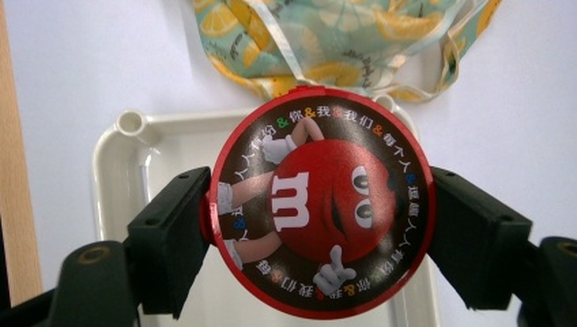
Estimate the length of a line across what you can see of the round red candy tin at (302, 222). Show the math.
Actual span ≈ 6.2 cm
Edge pixels: (242, 283), (402, 123)
Span in the image = √((402 - 242)² + (283 - 123)²) = 226 px
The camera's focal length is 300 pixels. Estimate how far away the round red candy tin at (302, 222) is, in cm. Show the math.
Distance = focal length × actual span / span in the image = 300 × 6.2 / 226 = 8.2 cm
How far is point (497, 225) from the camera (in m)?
0.064
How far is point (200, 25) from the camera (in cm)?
19.6
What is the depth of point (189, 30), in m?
0.223
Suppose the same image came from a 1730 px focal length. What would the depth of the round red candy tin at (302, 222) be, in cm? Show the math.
Distance = focal length × actual span / span in the image = 1730 × 6.2 / 226 = 47.5 cm
